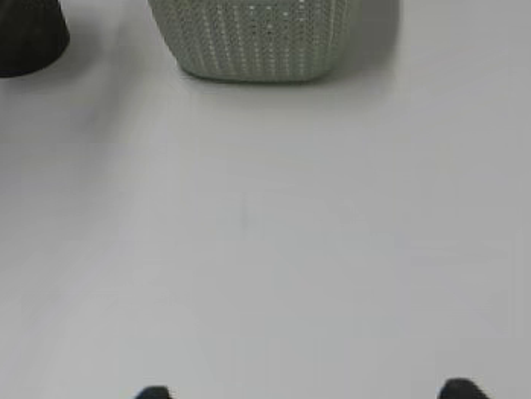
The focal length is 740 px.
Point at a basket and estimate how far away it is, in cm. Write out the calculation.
Position in the image: (224, 32)
Edges: (154, 15), (355, 15)
Apparent size = 355 - 154 = 201 px
Physical size ≈ 13.2 cm
Depth = focal length × physical size / apparent size = 740 × 13.2 / 201 = 48.6 cm
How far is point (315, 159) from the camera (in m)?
0.479
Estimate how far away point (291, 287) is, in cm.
41.6
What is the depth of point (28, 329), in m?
0.403
